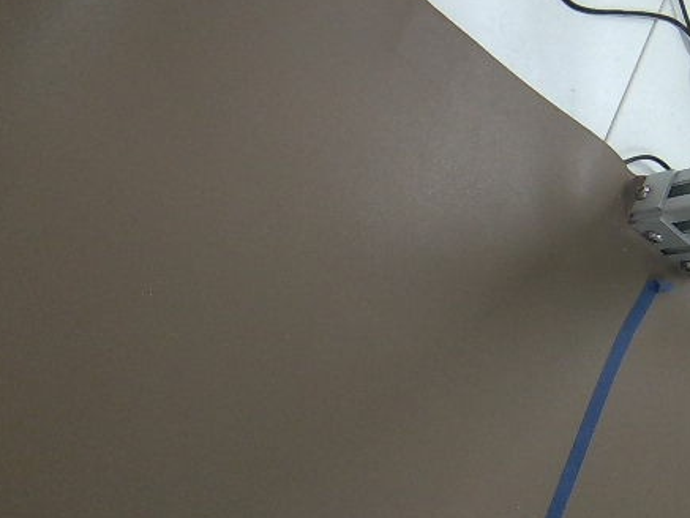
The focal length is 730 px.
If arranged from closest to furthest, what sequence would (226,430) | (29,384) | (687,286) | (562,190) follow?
(29,384), (226,430), (562,190), (687,286)

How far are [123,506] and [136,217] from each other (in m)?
0.118

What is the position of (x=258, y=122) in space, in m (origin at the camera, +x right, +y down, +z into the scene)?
(-0.039, -0.061, 0.334)

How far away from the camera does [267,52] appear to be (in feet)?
1.110

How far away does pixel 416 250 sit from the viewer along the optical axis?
360 mm

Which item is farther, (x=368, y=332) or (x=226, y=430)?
(x=368, y=332)

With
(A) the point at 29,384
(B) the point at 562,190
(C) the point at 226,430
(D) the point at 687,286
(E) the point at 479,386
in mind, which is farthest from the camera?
(D) the point at 687,286

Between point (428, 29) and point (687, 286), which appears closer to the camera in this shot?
point (428, 29)

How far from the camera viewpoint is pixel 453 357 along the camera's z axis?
36.4 cm

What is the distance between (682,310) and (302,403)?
0.245 meters

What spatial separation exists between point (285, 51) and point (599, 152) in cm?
18.7

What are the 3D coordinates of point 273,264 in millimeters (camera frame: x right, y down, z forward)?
(-32, 3, 330)

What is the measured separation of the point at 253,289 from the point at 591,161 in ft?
0.684

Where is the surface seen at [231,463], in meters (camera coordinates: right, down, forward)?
(-0.049, 0.088, 0.314)

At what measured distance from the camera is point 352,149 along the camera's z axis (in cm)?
35.1

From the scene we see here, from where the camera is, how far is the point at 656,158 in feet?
1.876

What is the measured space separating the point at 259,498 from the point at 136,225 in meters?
0.129

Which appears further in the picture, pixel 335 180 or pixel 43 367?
pixel 335 180

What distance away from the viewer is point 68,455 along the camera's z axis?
11.36 inches

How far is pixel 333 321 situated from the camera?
34.0 cm

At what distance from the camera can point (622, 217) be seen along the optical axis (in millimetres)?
414

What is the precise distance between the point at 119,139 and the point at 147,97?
0.022m

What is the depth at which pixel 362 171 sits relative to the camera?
1.157 ft
